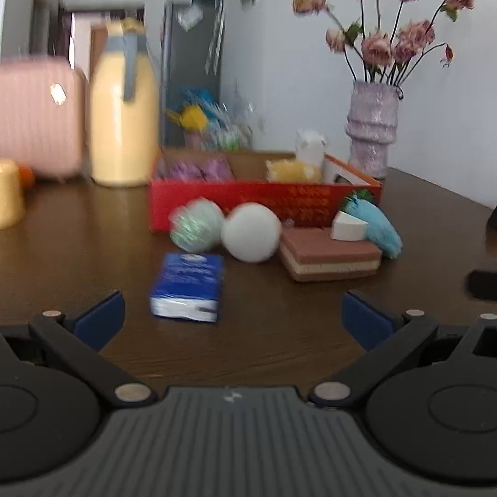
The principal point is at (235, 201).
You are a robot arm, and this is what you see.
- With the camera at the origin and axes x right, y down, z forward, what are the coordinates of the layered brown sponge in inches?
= (3.9, 2.1, 13.4)
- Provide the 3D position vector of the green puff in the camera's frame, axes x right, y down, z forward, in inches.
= (-1.7, 0.7, 14.9)
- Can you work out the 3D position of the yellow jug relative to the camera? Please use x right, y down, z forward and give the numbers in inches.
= (-7.9, -7.0, 22.9)
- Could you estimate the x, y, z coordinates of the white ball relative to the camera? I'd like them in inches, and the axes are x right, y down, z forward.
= (0.7, 1.0, 14.3)
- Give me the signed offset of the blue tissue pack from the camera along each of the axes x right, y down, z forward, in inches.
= (-1.6, 2.6, 11.2)
